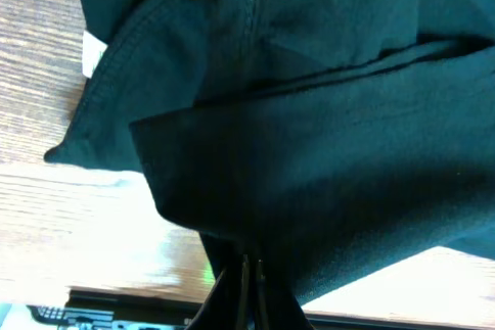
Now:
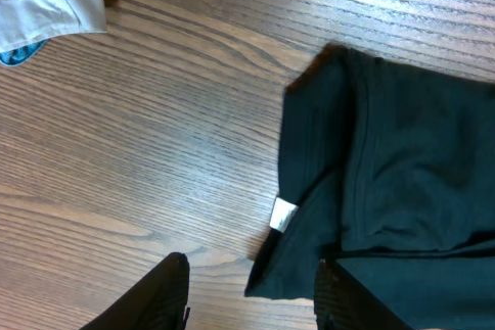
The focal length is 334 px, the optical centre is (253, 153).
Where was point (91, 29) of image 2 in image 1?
out of view
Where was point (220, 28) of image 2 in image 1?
out of view
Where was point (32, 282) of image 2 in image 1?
[13, 235]
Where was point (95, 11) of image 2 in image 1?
out of view
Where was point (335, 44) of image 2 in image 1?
out of view
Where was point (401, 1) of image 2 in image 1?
out of view
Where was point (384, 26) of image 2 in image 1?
out of view
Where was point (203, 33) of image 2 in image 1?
out of view
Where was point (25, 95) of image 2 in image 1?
out of view
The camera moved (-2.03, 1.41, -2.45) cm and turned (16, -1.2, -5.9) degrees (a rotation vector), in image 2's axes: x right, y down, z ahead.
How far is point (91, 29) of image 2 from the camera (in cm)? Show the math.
Match in image 1: out of view, so can't triangulate
Estimated depth ≈ 15.6 cm
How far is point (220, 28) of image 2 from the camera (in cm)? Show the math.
Match in image 1: out of view, so can't triangulate
Estimated depth ≈ 18.0 cm
